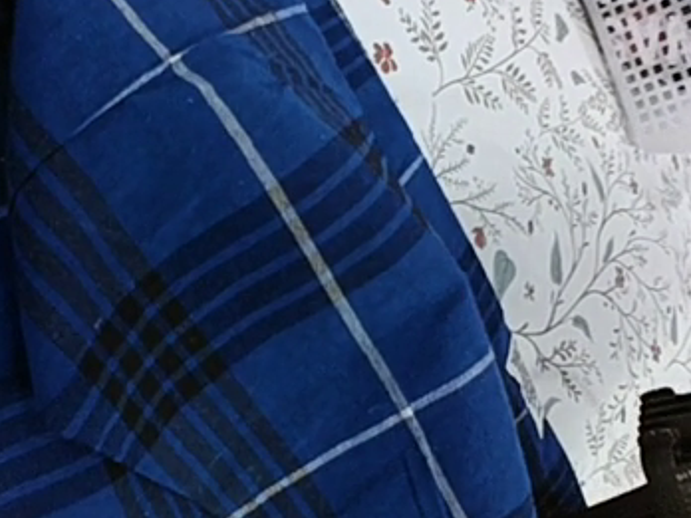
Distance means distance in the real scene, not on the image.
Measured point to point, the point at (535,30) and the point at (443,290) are 30 cm apart.
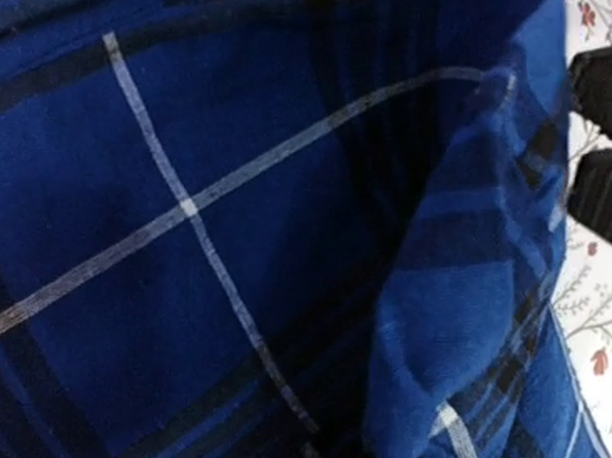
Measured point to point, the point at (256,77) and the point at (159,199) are 4 cm apart.
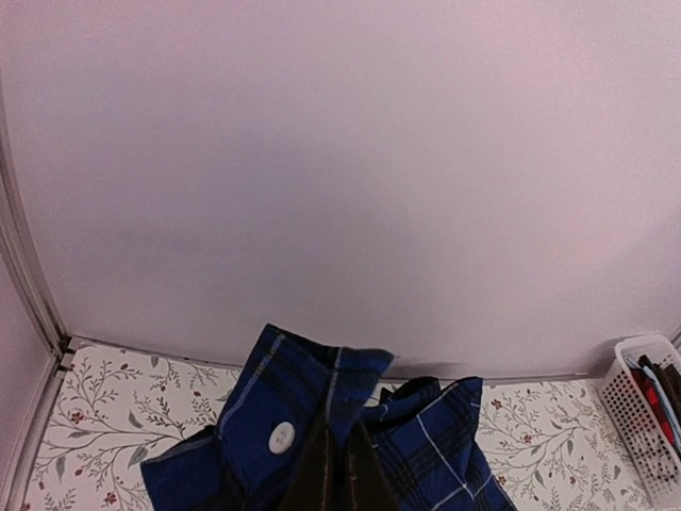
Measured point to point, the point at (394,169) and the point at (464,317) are 23 cm apart.
